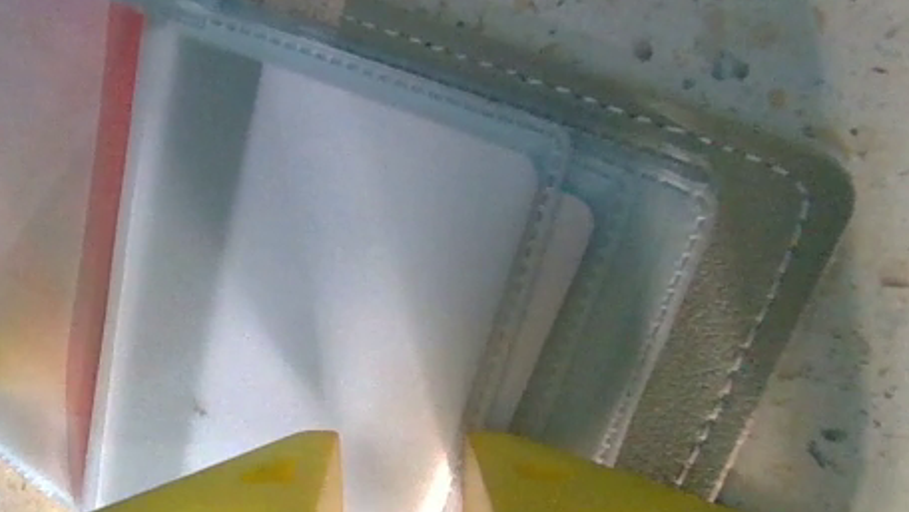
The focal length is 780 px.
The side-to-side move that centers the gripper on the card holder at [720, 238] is 3.4 centimeters right.
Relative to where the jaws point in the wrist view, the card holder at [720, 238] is 3.0 centimeters up.
